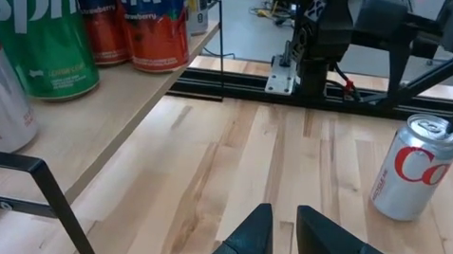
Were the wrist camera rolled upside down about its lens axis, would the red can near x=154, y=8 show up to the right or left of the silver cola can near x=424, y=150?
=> right
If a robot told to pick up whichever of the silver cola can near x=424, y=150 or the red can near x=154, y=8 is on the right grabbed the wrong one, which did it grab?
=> the red can
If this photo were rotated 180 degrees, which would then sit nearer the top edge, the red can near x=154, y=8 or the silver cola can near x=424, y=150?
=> the silver cola can
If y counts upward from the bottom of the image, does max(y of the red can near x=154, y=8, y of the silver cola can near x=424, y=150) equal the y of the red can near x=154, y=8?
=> yes
